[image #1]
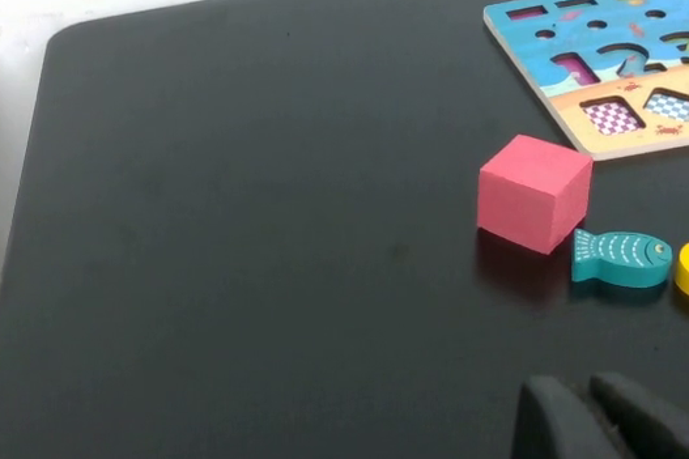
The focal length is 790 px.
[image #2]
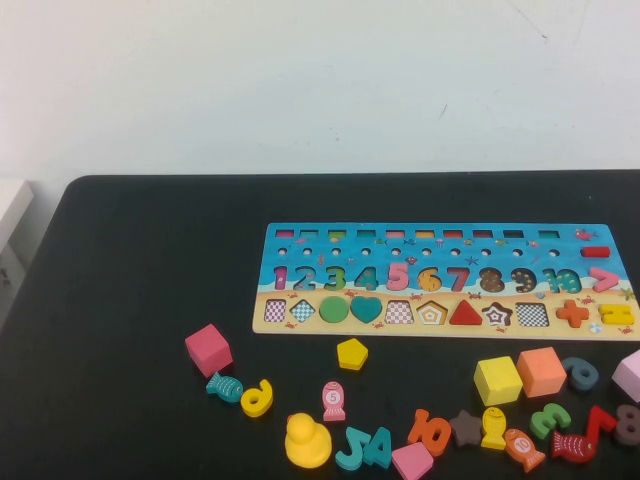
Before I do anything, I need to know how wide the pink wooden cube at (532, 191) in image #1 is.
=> 47 millimetres
